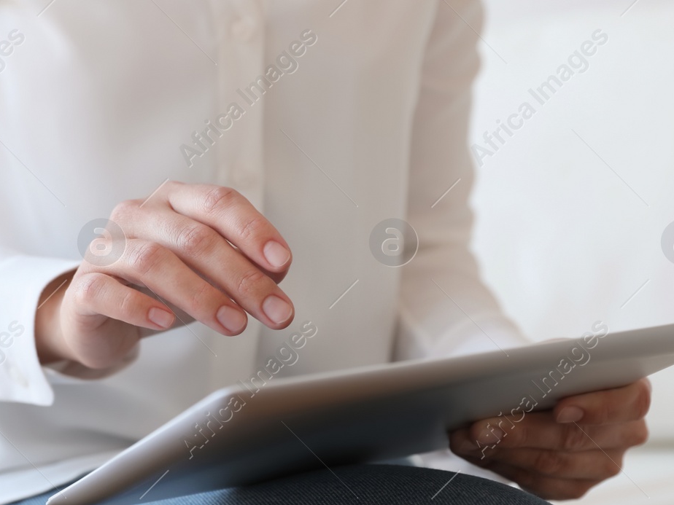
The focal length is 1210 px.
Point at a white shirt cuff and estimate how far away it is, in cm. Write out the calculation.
Location: (10, 329)
Edges: (3, 401), (20, 256)
Apparent size = √((20 - 3)² + (401 - 256)²) = 146 px
Actual size ≈ 7.2 cm
Depth = focal length × actual size / apparent size = 1210 × 7.2 / 146 = 59.7 cm
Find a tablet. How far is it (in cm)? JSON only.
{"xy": [376, 412], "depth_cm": 45.9}
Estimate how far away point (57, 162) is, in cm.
66.6
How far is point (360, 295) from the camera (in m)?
0.733
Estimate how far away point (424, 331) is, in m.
0.756
